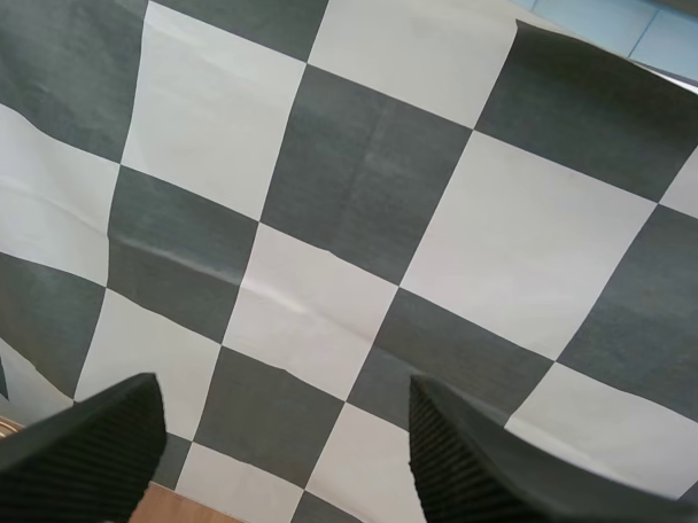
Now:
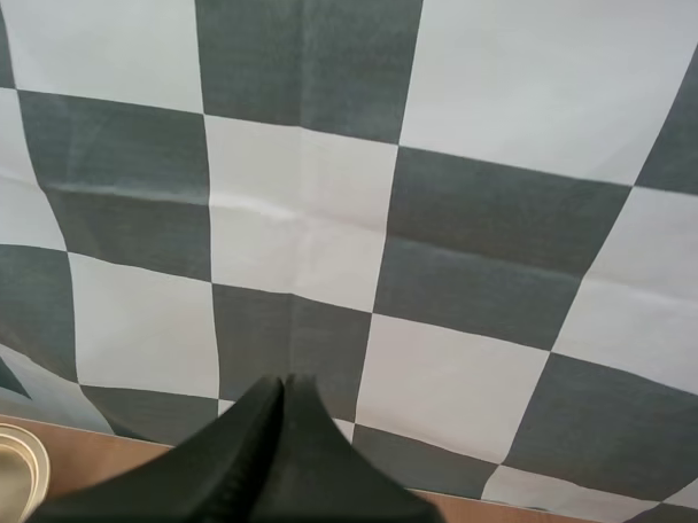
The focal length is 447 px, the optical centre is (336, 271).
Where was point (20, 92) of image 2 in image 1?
[122, 166]
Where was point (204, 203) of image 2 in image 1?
[237, 284]
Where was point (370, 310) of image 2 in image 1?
[344, 399]
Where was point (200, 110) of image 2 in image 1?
[257, 218]
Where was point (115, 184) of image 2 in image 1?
[170, 250]
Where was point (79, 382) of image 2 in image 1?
[74, 398]
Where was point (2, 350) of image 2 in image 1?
[8, 352]
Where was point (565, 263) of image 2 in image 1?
[500, 401]
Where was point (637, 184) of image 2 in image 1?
[558, 361]
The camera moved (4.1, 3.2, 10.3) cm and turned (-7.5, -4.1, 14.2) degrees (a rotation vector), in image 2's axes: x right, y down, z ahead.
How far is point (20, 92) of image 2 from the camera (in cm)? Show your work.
Match in image 1: (122, 166)
Lens distortion: small
Without the rotation = (122, 166) rotated by (7.5, 4.1, -14.2) degrees = (128, 160)
Disparity in x = 128 − 20 = 108 px
Pixels from centre = 128 − 336 = -208 px
Depth = (focal length × move right − pixels from centre × move ahead) ÷ disparity = (447 × 4.1 − (-208) × 10.3) ÷ 108 = (1832.7 − (-2142.4)) ÷ 108 = 3975.1 ÷ 108 = 36.8 cm
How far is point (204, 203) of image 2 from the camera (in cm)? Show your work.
Match in image 1: (237, 284)
Lens distortion: small
Without the rotation = (237, 284) rotated by (7.5, 4.1, -14.2) degrees = (269, 246)
Disparity in x = 269 − 204 = 65 px
Pixels from centre = 269 − 336 = -67 px
Depth = (focal length × move right − pixels from centre × move ahead) ÷ disparity = (447 × 4.1 − (-67) × 10.3) ÷ 65 = (1832.7 − (-690.1)) ÷ 65 = 2522.8 ÷ 65 = 38.8 cm
